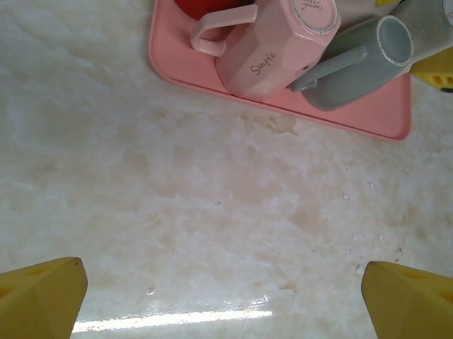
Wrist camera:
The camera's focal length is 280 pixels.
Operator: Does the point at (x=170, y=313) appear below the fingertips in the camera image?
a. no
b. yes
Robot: b
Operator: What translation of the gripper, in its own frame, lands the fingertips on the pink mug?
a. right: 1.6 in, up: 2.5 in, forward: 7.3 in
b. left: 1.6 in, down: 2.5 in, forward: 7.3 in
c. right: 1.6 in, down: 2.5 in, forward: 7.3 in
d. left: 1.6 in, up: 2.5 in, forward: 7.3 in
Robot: a
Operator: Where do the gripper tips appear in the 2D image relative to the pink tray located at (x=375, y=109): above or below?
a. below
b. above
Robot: a
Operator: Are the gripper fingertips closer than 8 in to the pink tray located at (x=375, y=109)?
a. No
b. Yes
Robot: a
